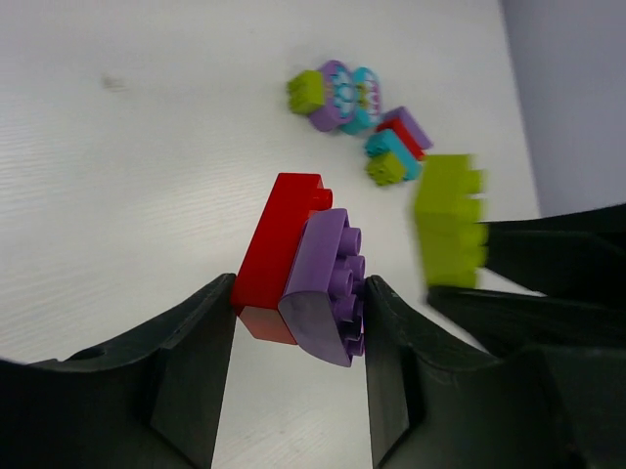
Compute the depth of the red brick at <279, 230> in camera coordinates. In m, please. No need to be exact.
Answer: ~0.14 m
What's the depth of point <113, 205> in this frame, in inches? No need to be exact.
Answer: ~11 in
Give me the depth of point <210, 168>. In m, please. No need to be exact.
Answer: ~0.33 m
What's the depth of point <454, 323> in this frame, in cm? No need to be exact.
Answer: ~17 cm
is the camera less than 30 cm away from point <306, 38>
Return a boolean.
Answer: False
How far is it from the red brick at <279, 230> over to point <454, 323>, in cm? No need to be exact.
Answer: ~9 cm
